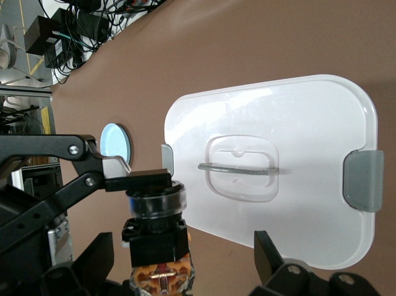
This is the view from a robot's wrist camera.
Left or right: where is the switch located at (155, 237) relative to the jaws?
left
